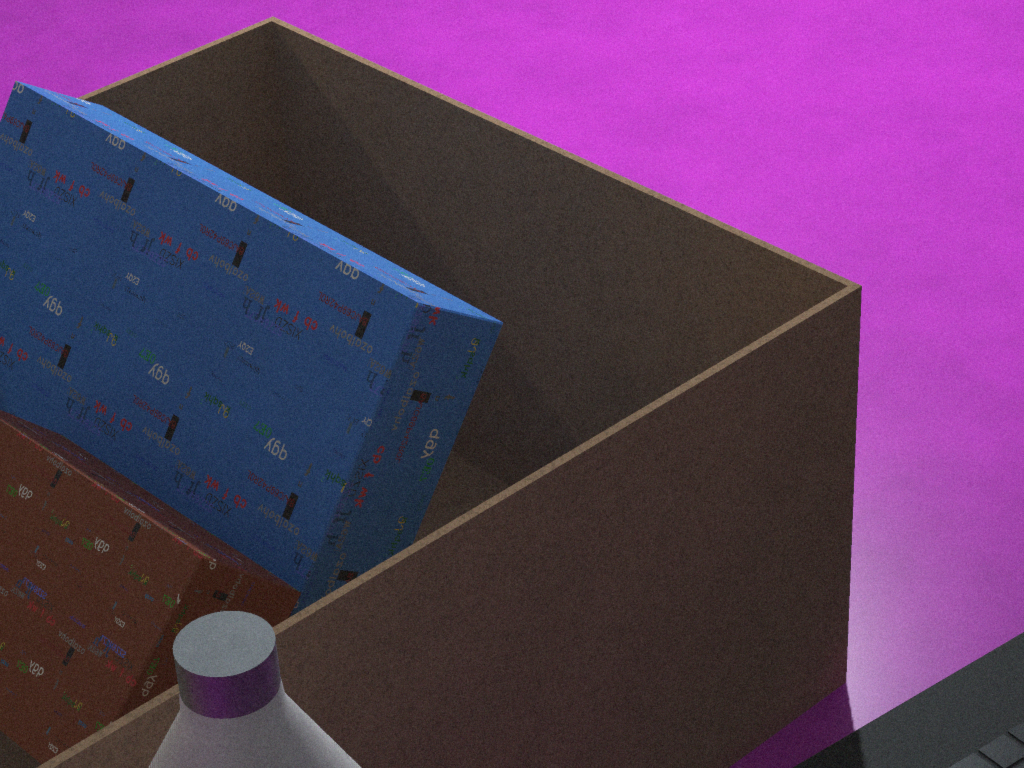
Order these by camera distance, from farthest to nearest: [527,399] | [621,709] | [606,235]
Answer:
[527,399] → [606,235] → [621,709]

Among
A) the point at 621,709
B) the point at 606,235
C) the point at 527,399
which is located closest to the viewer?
the point at 621,709

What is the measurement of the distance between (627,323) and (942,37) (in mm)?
649

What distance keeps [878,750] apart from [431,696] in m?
0.26

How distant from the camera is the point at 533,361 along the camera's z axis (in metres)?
1.23

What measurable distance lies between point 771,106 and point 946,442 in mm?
401

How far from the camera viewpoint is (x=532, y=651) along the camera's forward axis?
96.8 centimetres

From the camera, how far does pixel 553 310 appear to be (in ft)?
3.93

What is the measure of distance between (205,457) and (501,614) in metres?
0.17

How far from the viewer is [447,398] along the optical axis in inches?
39.56

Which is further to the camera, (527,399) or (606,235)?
(527,399)

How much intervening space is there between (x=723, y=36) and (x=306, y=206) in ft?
1.67

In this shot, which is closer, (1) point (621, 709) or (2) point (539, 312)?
(1) point (621, 709)

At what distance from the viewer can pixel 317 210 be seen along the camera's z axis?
1.32 meters

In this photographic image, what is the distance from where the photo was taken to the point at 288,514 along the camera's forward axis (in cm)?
99.9

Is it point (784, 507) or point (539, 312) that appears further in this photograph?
point (539, 312)

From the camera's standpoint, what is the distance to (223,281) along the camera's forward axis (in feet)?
3.41

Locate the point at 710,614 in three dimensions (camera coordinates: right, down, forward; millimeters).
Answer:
(85, 99, 1048)

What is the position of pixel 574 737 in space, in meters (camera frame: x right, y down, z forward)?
(0.026, 0.147, 1.012)

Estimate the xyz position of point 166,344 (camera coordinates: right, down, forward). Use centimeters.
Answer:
(-15.0, -1.7, 105.8)

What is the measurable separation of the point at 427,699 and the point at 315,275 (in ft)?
0.62

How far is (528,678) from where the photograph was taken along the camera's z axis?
97.3 cm

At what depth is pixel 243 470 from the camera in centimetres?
101.8
